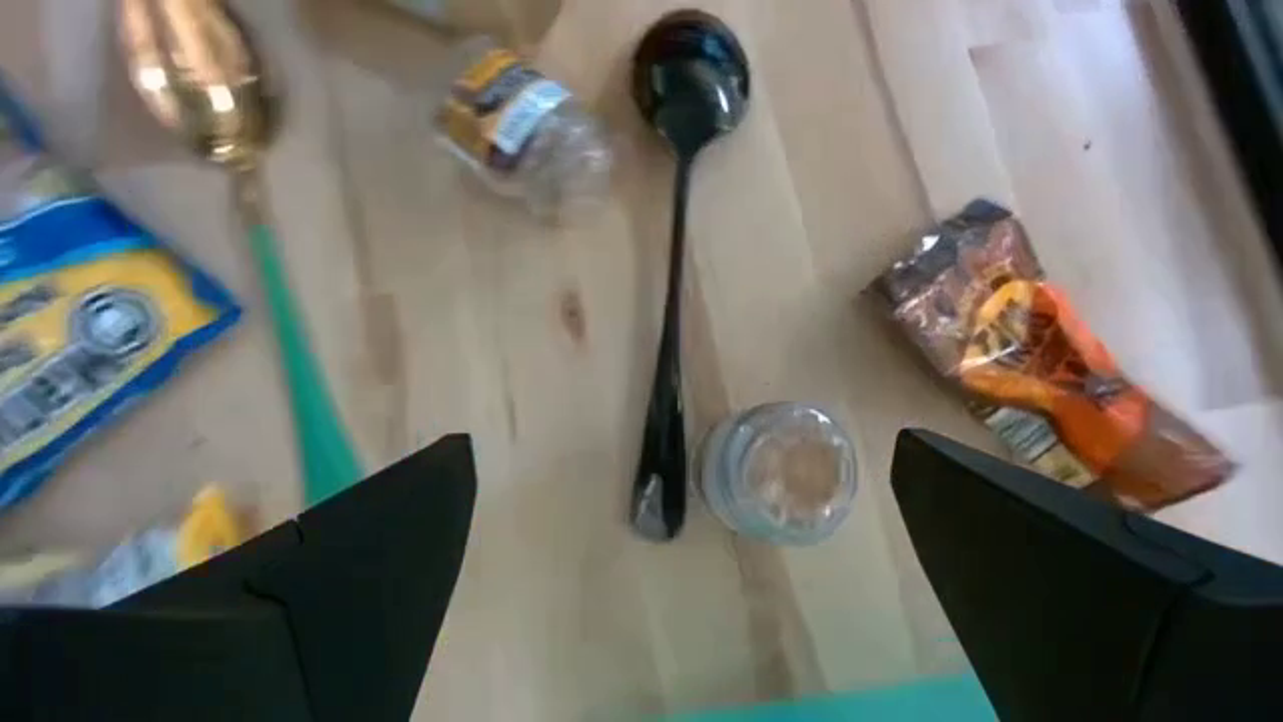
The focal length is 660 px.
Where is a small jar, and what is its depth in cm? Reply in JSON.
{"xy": [772, 470], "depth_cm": 17.3}
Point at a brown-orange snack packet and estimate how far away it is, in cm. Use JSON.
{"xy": [999, 333], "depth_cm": 23.0}
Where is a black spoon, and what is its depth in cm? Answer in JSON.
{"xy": [688, 61], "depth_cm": 24.1}
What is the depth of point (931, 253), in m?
0.233
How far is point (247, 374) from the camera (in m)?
0.224
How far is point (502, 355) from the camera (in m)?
0.231
